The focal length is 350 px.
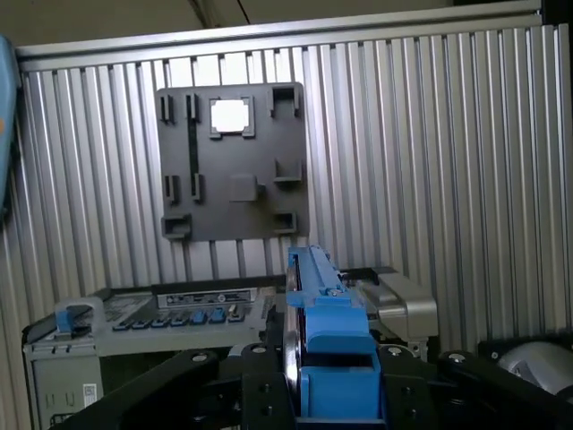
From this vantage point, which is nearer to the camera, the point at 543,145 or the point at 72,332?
the point at 72,332

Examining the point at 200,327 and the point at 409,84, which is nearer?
the point at 200,327

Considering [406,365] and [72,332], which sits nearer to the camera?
[406,365]

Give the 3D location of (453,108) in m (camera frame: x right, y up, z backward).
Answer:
(0.238, 0.156, -0.501)

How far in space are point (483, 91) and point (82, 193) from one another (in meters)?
0.598

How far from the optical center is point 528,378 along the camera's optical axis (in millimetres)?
474

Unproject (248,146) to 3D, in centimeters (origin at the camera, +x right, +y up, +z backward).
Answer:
(-5.6, 9.9, -49.4)

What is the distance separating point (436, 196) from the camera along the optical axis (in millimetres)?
507

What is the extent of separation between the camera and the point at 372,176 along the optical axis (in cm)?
50.6

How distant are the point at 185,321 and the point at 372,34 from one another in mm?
452

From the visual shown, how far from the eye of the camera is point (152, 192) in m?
0.505

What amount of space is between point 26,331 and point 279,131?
37.2 cm

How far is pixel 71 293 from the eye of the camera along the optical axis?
51.1cm

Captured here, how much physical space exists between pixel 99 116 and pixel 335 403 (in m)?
0.532

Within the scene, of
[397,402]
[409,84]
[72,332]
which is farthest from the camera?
[409,84]

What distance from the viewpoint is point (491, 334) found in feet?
1.717

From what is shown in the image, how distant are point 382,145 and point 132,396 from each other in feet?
1.573

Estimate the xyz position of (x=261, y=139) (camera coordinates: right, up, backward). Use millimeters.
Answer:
(-37, 109, -493)

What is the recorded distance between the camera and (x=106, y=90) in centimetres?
49.6

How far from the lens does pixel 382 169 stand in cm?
50.5

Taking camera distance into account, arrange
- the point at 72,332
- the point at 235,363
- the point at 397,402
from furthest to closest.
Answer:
the point at 72,332
the point at 235,363
the point at 397,402

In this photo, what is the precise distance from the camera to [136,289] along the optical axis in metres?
0.503

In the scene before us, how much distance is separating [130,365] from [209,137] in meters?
0.306
